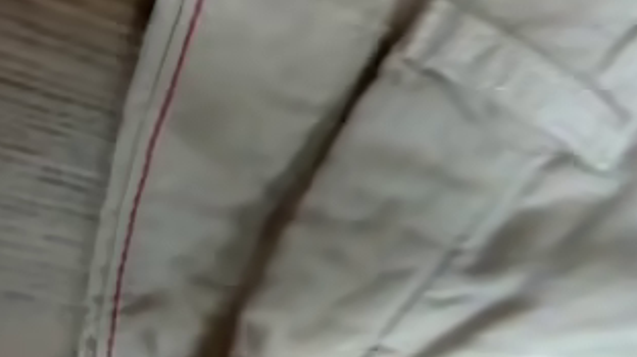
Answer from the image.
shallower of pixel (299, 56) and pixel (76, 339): pixel (299, 56)
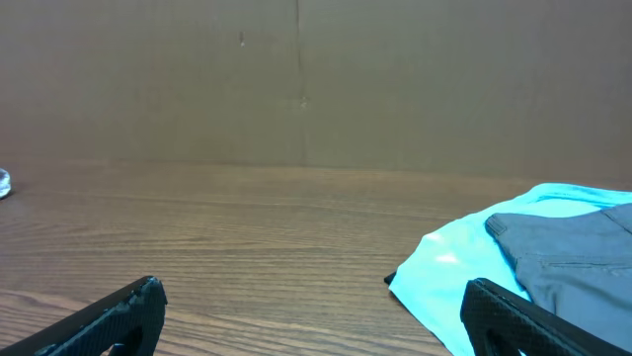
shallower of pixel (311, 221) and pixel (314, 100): pixel (311, 221)
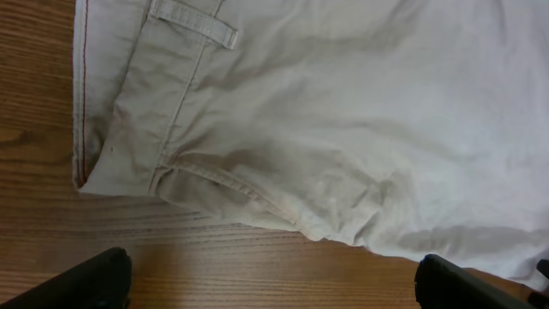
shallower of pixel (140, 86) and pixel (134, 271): pixel (140, 86)
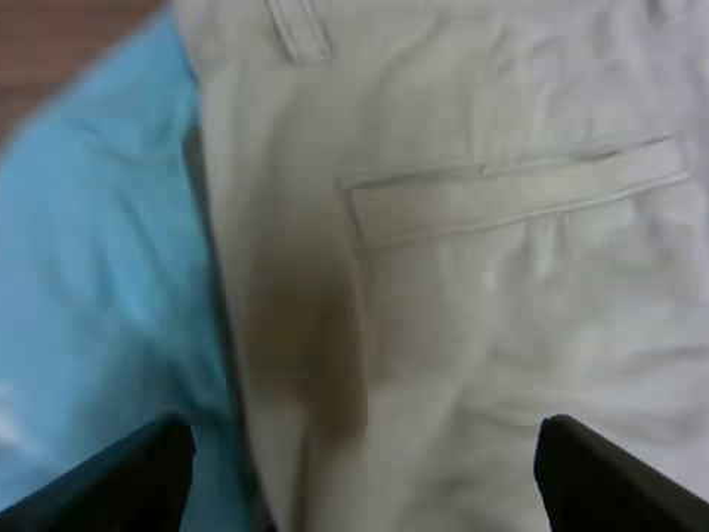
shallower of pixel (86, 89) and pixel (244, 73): pixel (244, 73)
